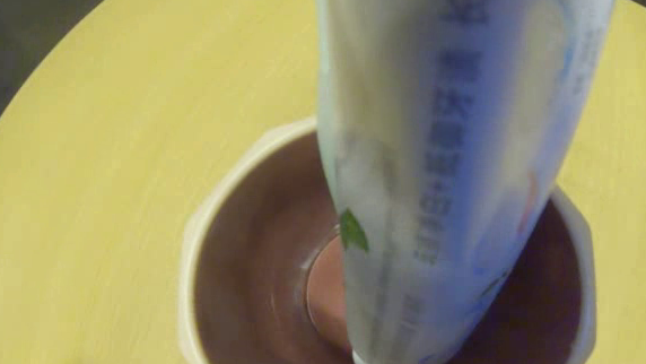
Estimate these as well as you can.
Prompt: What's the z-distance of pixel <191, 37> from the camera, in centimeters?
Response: 25.8 centimeters

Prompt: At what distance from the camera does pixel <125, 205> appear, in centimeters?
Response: 20.6 centimeters

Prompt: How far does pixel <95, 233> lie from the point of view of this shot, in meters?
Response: 0.203 meters

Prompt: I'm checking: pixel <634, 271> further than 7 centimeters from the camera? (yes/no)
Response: yes

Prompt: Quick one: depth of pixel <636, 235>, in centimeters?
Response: 13.3 centimeters

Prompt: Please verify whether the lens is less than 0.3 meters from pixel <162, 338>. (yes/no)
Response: yes

